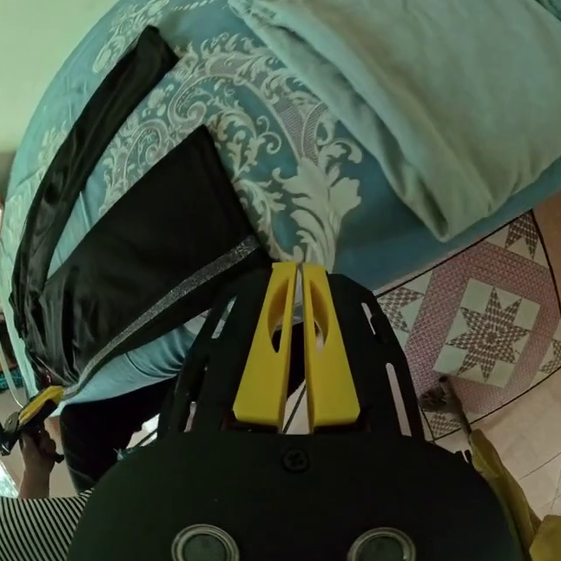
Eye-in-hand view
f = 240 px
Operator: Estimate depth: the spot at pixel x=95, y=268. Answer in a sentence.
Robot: By my estimate, the spot at pixel x=95, y=268 is 0.375 m from the camera.
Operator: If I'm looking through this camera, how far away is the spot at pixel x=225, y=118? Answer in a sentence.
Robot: The spot at pixel x=225, y=118 appears at a camera distance of 0.262 m.
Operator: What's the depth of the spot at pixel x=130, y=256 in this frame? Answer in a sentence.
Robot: The photo places the spot at pixel x=130, y=256 at a depth of 0.333 m.
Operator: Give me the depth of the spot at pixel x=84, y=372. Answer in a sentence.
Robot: From where the picture was taken, the spot at pixel x=84, y=372 is about 0.446 m away.
